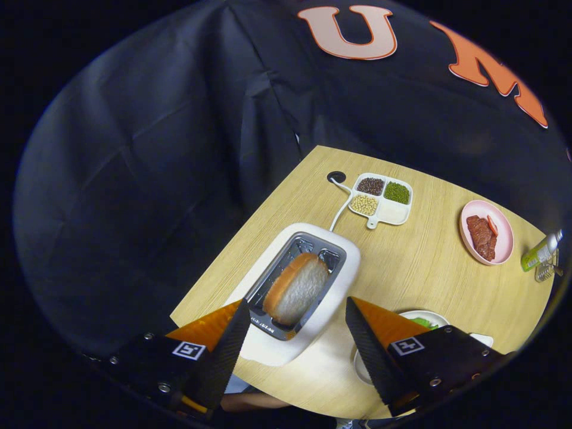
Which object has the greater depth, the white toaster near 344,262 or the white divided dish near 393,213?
The white divided dish
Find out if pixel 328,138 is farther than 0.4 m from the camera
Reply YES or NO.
YES
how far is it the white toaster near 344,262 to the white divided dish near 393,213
0.27 m
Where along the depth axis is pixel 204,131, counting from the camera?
0.62 m
